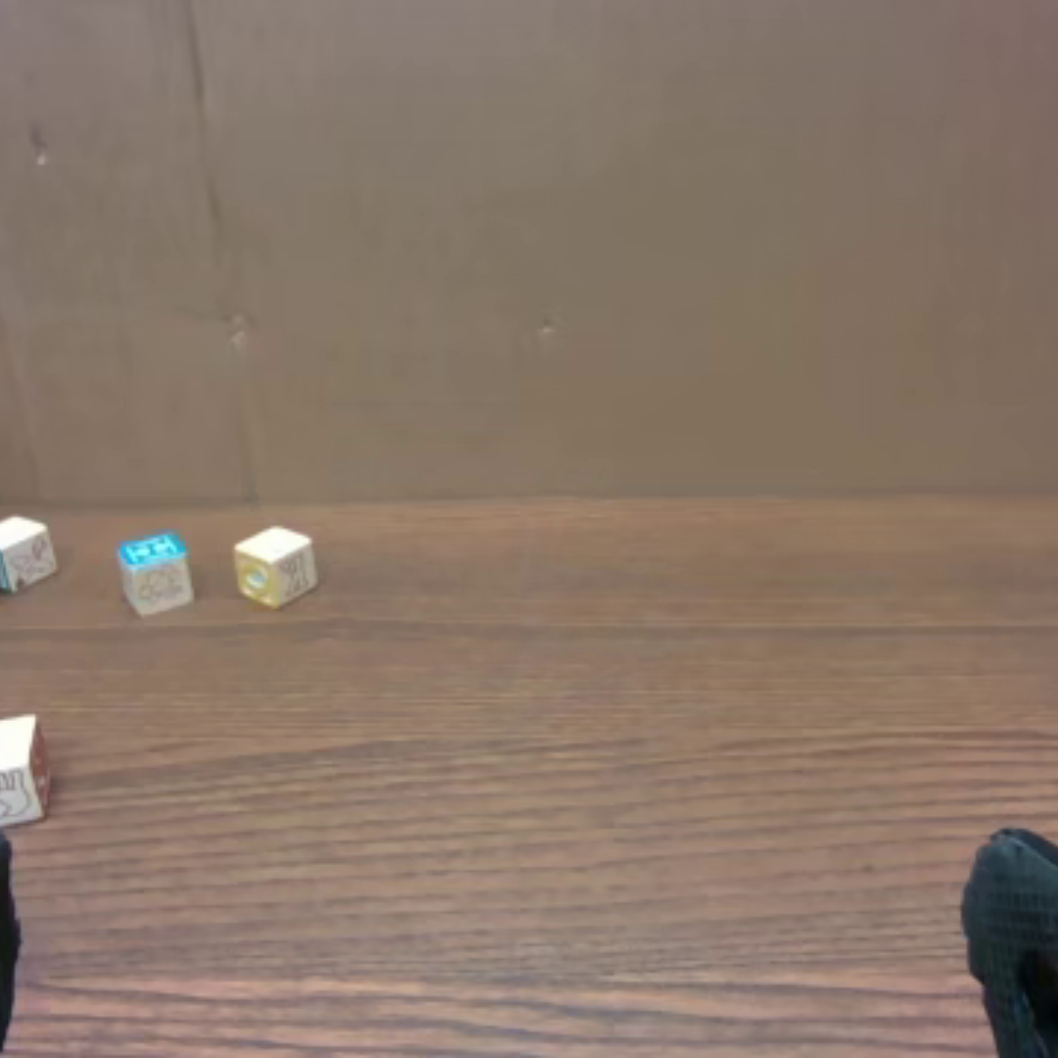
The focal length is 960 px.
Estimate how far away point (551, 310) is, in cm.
59.0
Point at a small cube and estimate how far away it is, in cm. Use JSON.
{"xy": [274, 568], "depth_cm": 50.1}
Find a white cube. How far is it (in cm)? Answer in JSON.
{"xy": [13, 545], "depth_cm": 52.3}
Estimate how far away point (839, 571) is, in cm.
53.7
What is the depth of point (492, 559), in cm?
55.6
